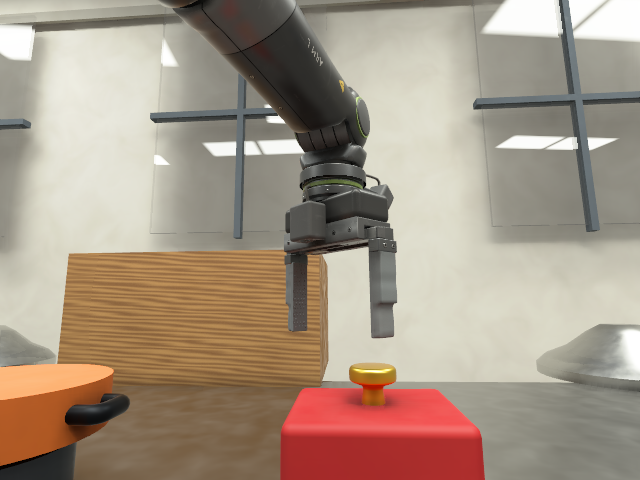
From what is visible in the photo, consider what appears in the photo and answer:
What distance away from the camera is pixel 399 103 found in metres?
3.085

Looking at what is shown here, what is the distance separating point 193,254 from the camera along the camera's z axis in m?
1.008

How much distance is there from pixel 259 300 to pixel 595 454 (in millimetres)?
724

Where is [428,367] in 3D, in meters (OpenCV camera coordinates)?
(0.799, 0.938, 2.728)

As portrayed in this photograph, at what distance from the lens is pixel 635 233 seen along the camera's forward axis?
9.126ft

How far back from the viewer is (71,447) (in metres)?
0.425

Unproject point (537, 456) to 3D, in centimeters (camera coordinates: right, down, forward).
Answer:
(29.7, 29.5, 50.6)

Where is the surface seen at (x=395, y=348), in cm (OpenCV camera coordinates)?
(56.3, 81.0, 276.6)

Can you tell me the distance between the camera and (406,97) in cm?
308.9

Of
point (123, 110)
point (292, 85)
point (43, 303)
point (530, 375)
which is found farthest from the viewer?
point (123, 110)

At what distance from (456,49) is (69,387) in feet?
11.662

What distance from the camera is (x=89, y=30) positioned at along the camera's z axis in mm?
3416

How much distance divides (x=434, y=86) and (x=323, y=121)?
313.3 cm

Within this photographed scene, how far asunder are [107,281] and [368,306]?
2089 millimetres

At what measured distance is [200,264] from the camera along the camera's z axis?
1.002m

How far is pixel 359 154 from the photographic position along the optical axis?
372 mm

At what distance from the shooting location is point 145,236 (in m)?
3.048

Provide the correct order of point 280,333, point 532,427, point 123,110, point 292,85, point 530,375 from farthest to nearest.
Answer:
point 123,110 → point 530,375 → point 280,333 → point 532,427 → point 292,85

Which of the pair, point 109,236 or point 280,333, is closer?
point 280,333

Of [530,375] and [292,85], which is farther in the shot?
[530,375]

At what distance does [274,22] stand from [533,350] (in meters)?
3.066

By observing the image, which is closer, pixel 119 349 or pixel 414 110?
pixel 119 349

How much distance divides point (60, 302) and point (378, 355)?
2577 millimetres
